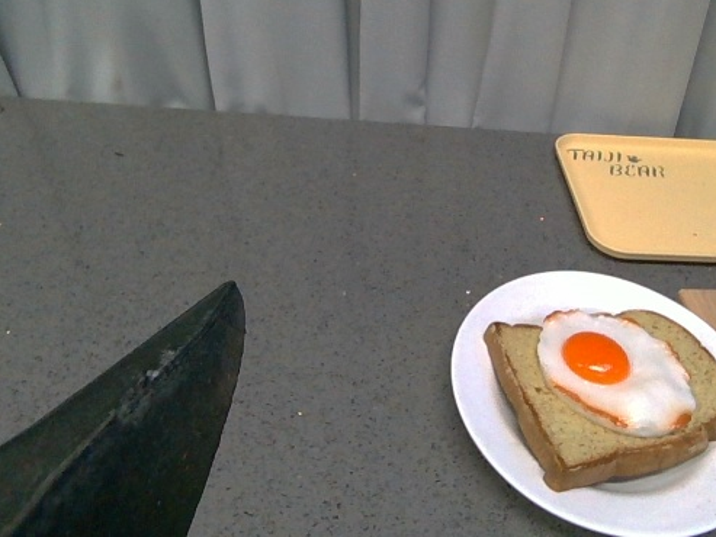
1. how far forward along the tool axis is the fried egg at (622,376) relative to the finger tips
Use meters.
Roughly 0.163 m ahead of the tips.
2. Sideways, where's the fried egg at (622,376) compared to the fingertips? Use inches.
Estimate: 4.1 in right.
